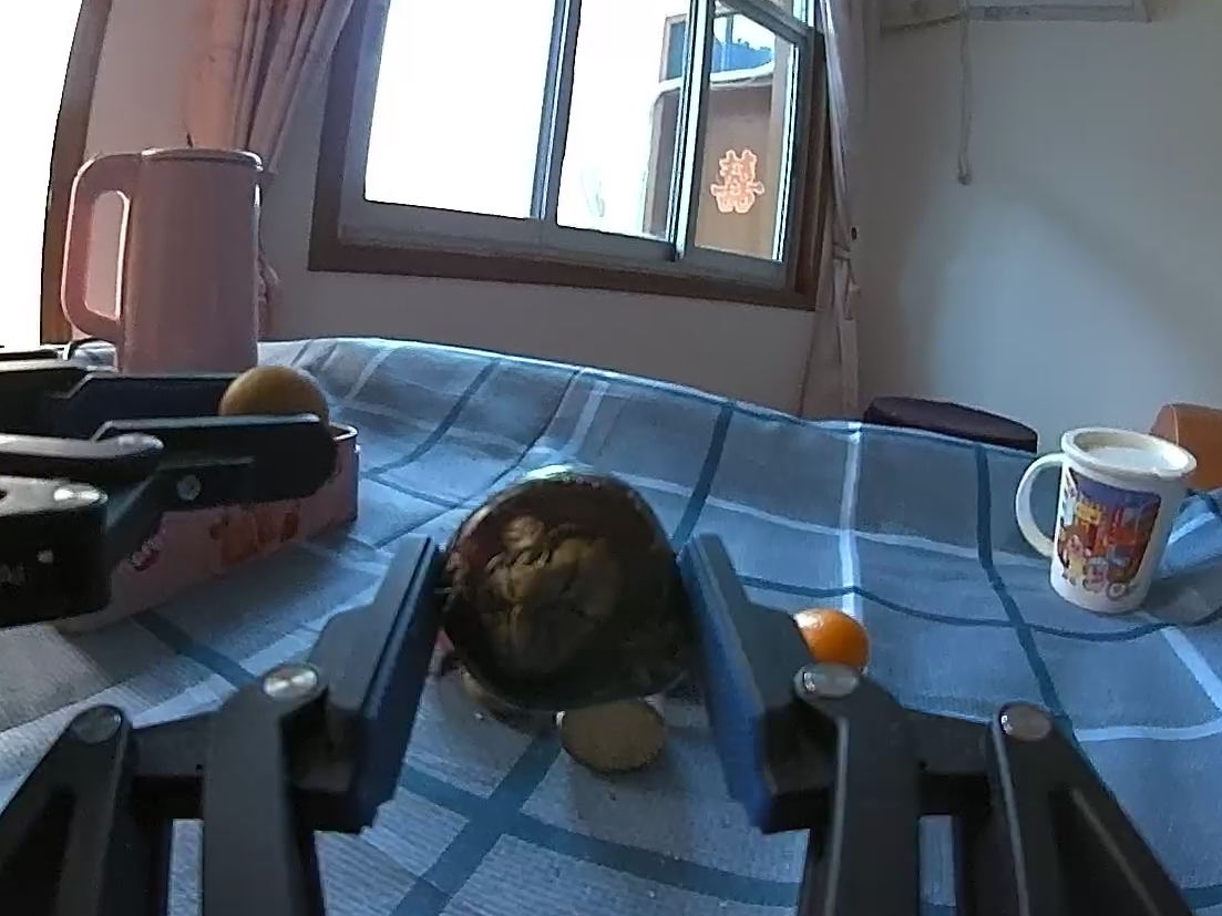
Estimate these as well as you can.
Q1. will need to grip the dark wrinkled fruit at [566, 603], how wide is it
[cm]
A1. 3.8 centimetres

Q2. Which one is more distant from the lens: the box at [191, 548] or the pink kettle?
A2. the pink kettle

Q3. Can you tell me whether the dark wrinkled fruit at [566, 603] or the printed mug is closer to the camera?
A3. the dark wrinkled fruit

